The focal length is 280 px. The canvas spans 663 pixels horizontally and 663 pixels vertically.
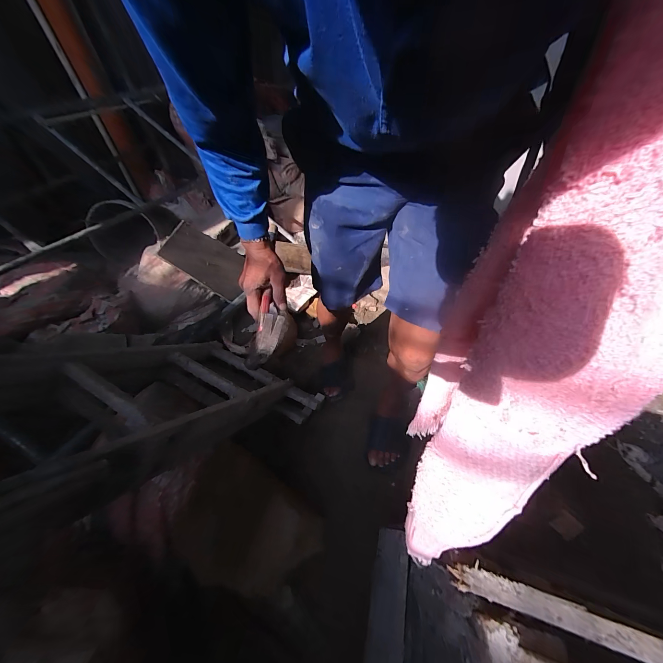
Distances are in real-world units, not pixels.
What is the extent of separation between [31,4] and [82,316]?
1.759 m

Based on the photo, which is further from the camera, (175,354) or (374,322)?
(374,322)

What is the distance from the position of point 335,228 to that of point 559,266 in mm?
482

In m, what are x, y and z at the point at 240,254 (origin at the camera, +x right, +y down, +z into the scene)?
(-0.511, -0.433, 1.565)

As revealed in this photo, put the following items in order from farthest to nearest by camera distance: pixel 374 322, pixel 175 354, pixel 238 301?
pixel 374 322, pixel 238 301, pixel 175 354

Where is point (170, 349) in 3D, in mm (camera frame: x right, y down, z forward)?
(-529, 59, 921)

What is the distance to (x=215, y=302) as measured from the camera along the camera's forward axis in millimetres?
1285

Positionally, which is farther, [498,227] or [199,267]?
[199,267]

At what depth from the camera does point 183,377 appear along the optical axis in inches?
36.50

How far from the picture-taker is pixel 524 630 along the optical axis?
207mm

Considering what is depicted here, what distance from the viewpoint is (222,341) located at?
117.5 centimetres

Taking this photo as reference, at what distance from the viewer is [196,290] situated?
120.7 cm

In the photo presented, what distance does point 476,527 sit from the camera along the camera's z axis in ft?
0.606

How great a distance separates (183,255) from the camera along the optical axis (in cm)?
120.7

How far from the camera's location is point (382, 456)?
802mm

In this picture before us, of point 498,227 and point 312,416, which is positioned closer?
point 498,227

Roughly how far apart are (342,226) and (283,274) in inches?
5.56

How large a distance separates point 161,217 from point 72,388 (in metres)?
1.121

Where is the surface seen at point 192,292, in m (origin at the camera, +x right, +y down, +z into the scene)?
(-0.592, -0.167, 1.195)

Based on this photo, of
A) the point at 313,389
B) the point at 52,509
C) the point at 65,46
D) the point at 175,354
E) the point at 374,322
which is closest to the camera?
the point at 52,509

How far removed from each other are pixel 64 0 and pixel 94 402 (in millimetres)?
2223

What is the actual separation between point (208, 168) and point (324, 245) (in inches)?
9.12

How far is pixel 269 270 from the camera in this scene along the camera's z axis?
0.517 meters
